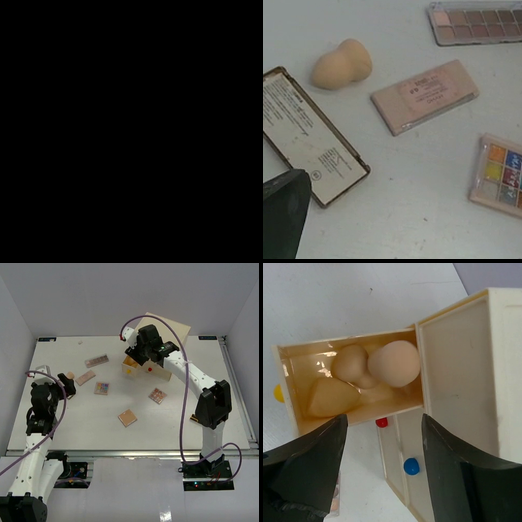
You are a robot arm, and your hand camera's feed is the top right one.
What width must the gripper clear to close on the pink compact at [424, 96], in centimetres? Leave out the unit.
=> 4.6
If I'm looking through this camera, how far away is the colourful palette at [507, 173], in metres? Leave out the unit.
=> 0.397
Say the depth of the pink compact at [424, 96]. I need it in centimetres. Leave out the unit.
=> 39.8
